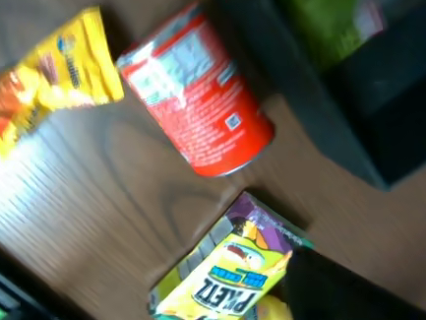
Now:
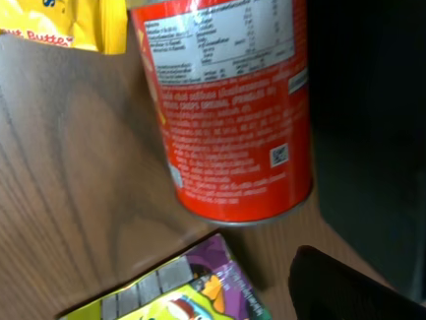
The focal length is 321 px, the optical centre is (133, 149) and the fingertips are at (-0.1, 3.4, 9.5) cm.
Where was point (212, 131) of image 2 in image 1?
[186, 122]
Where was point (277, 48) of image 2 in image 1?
[202, 63]
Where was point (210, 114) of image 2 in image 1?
[180, 113]
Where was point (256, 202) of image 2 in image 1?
[233, 154]
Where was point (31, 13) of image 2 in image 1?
[69, 94]
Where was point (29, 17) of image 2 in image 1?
[68, 96]
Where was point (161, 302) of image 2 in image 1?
[217, 252]
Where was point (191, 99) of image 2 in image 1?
[167, 109]
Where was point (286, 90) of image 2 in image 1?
[218, 83]
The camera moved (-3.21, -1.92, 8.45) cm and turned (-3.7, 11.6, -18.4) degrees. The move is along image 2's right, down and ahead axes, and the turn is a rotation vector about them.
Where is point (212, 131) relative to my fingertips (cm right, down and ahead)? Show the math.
Same point in image 1: (186, 122)
Lens distortion: small
Corrected for the turn = (186, 122) rotated by (3.7, -11.6, 18.4) degrees = (131, 110)
Disparity in x = 131 - 212 = -81 px
Pixels from centre = 131 - 133 = -2 px
Depth = (focal length · move right - pixels from centre · move ahead) / disparity = (321 · (-3.21) - (-2) · 8.45) / (-81) = (-1030.41 - (-16.9)) / (-81) = -1013.51 / (-81) = 12.5 cm
Right of the camera = (x - centre x) · depth / focal length = (212 - 133) · 12.5 / 321 = 3.1 cm
Down from the camera = (y - centre y) · depth / focal length = (131 - 149) · 12.5 / 321 = -0.7 cm
From the fingertips = (right, down, depth) - fingertips = (3.1, -0.7, 12.5) - (-0.1, 3.4, 9.5) = (3.2, -4.1, 3.0) cm
Is that point where the fingertips would close? no
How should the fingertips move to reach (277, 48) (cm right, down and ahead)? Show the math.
Same point in image 1: (202, 63)
Lens distortion: small
Corrected for the turn = (202, 63) rotated by (3.7, -11.6, 18.4) degrees = (164, 59)
Disparity in x = 164 - 277 = -113 px
Pixels from centre = 164 - 133 = 31 px
Depth = (focal length · move right - pixels from centre · move ahead) / disparity = (321 · (-3.21) - 31 · 8.45) / (-113) = (-1030.41 - 261.95) / (-113) = -1292.36 / (-113) = 11.4 cm
Right of the camera = (x - centre x) · depth / focal length = (277 - 133) · 11.4 / 321 = 5.1 cm
Down from the camera = (y - centre y) · depth / focal length = (48 - 149) · 11.4 / 321 = -3.6 cm
From the fingertips = (right, down, depth) - fingertips = (5.1, -3.6, 11.4) - (-0.1, 3.4, 9.5) = (5.2, -7.0, 1.9) cm
Is that point where the fingertips would close? no
